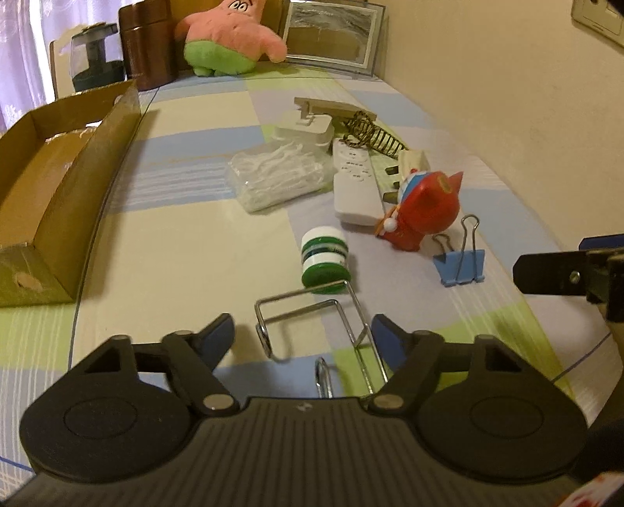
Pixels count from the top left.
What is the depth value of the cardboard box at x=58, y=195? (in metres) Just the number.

0.149

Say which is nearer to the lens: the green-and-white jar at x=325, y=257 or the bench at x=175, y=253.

green-and-white jar

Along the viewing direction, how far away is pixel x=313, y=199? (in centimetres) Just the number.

24.9

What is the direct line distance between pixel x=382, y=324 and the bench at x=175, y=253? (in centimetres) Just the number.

15.3

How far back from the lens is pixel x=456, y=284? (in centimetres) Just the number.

19.8

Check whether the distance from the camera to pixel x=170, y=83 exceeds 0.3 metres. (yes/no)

Yes

